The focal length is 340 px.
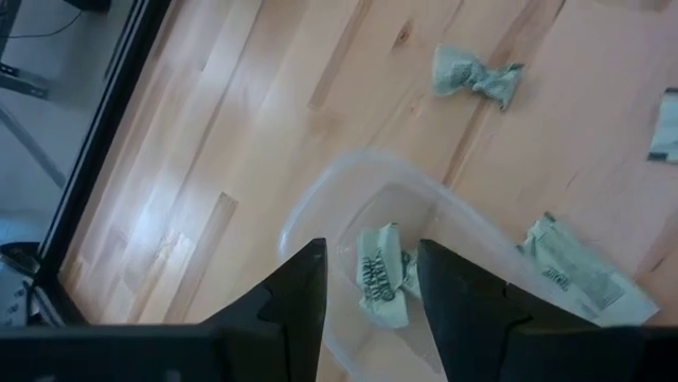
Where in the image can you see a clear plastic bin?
(319, 202)

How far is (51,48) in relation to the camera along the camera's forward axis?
89.43 inches

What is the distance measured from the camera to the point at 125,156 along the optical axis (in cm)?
36.2

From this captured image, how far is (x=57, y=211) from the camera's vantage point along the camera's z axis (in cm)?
37.9

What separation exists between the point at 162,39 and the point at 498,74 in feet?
1.102

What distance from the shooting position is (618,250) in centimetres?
16.3

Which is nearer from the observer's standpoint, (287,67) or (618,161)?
(618,161)

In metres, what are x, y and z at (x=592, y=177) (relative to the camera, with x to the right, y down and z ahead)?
(0.127, -0.008, 0.172)

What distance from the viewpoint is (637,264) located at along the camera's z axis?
15.9cm

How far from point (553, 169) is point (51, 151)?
274.5 cm

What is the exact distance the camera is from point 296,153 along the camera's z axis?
0.850 ft

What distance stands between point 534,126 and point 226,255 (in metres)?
0.236

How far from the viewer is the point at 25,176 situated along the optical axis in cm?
220.5

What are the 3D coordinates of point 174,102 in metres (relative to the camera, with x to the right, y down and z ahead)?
(-0.164, -0.090, 0.335)

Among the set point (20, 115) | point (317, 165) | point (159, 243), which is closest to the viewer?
point (317, 165)

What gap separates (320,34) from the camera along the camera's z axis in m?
0.263

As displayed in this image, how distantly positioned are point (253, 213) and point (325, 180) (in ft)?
0.225

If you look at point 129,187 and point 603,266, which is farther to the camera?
point 129,187
